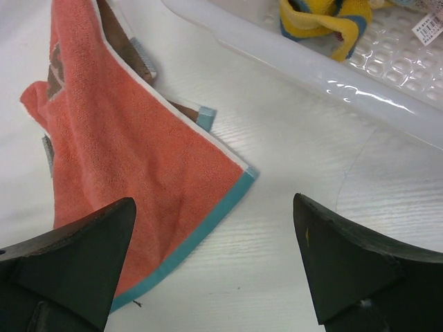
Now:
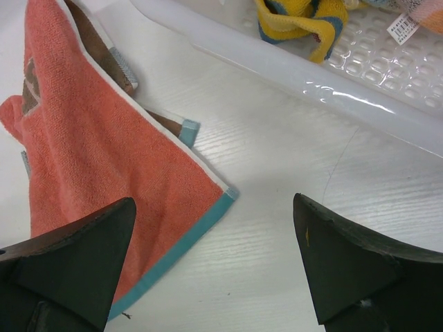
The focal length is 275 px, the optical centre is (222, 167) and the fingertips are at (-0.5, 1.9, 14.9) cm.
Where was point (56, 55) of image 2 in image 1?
[81, 40]
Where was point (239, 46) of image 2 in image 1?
[263, 43]
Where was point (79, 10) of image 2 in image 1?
[103, 0]
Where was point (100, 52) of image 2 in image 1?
[121, 41]
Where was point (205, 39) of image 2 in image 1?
[230, 35]
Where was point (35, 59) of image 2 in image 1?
[61, 44]
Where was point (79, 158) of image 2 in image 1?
[99, 141]
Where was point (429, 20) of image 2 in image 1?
out of view
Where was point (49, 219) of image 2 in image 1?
[72, 201]
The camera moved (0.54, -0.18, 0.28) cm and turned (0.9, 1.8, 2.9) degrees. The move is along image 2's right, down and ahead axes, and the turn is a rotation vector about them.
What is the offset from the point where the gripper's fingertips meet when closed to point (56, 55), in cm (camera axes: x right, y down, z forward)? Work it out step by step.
Same point in image 1: (81, 40)
Lens distortion: small
Corrected for the turn = (81, 40) rotated by (-0.9, -1.8, -2.9) degrees = (65, 51)
Disparity in x = 65 - 56 = 9 px, too small to triangulate
Estimated depth: about 21.5 cm
Right of the camera: about -13.2 cm
Down from the camera: about -8.9 cm
From the fingertips = (right, down, depth) - fingertips = (-13.2, -8.9, 21.5) - (-0.5, 1.9, 14.9) = (-12.7, -10.8, 6.6) cm
If I closed now, would that point be between the fingertips? no
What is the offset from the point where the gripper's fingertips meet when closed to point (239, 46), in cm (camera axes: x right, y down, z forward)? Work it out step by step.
Same point in image 1: (263, 43)
Lens distortion: small
Corrected for the turn = (263, 43) rotated by (-0.9, -1.8, -2.9) degrees = (248, 47)
Disparity in x = 248 - 239 = 9 px, too small to triangulate
Estimated depth: about 13.9 cm
Right of the camera = (x - centre x) * depth / focal length = (239 - 222) * 13.9 / 275 = 0.9 cm
Down from the camera = (y - centre y) * depth / focal length = (46 - 167) * 13.9 / 275 = -6.1 cm
From the fingertips = (right, down, depth) - fingertips = (0.9, -6.1, 13.9) - (-0.5, 1.9, 14.9) = (1.4, -8.0, -1.0) cm
If I closed now, would that point be between the fingertips? no
